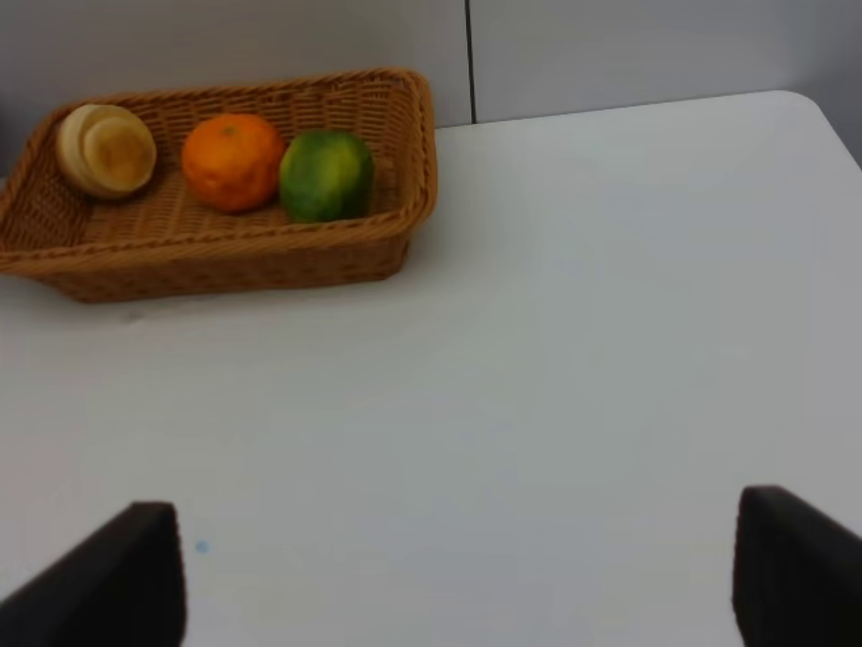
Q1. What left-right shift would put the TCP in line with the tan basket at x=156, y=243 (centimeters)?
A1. It's 17.2 centimeters to the left.

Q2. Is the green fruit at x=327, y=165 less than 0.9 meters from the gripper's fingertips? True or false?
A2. True

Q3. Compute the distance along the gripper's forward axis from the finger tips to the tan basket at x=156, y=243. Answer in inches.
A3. Estimated 15.2 inches.

